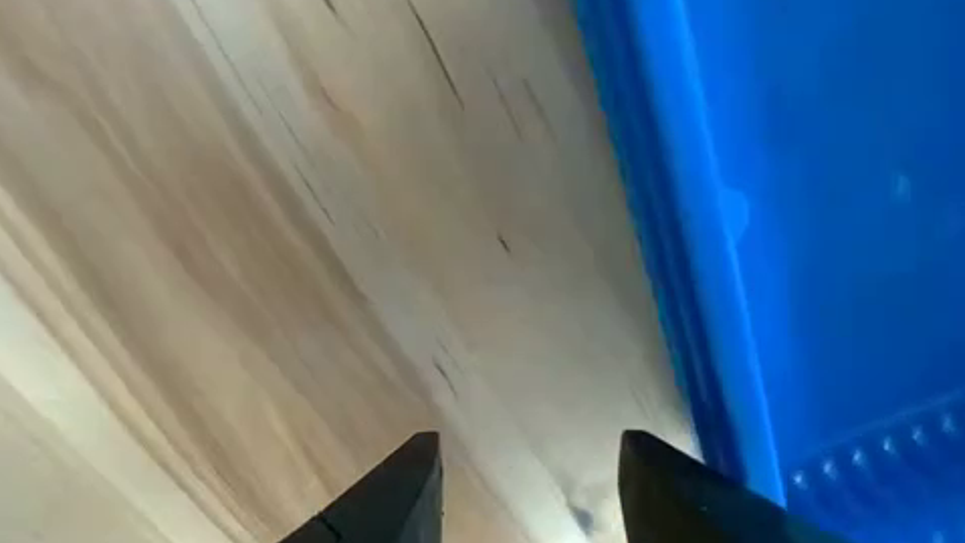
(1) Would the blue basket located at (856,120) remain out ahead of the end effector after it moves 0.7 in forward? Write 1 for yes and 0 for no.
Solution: 1
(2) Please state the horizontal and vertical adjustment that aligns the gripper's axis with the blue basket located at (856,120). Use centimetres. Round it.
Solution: right 7, up 5
